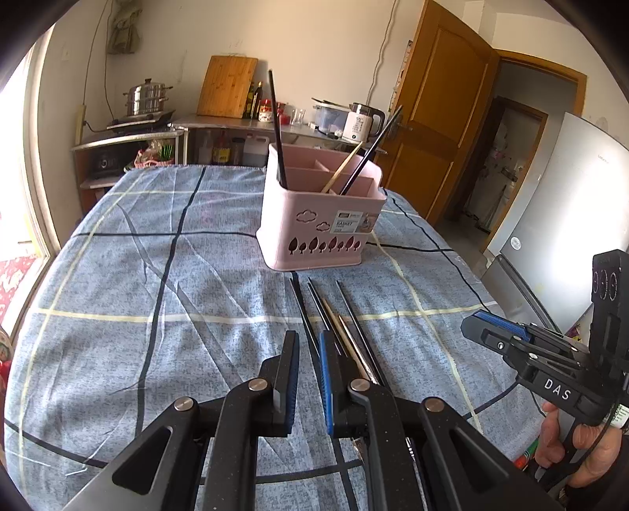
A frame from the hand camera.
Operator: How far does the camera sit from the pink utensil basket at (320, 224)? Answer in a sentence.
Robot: The pink utensil basket at (320, 224) lies at roughly 29.1cm from the camera.
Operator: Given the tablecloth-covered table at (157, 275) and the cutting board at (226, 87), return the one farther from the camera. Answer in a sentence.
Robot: Checking the tablecloth-covered table at (157, 275) against the cutting board at (226, 87), the farther from the camera turns out to be the cutting board.
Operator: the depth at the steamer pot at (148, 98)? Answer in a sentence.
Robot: The depth of the steamer pot at (148, 98) is 81.0cm.
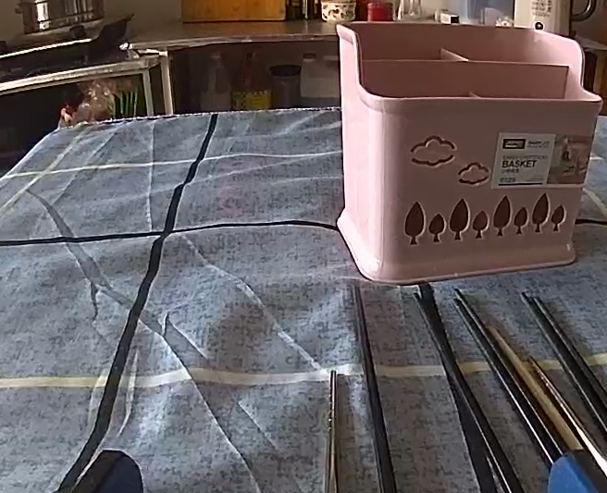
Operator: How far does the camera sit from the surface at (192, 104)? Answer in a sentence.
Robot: The surface at (192, 104) lies at roughly 159.9cm from the camera.
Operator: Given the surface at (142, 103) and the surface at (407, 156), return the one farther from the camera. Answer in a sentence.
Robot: Checking the surface at (142, 103) against the surface at (407, 156), the farther from the camera turns out to be the surface at (142, 103).
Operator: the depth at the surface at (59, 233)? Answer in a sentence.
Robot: The depth of the surface at (59, 233) is 40.2cm.
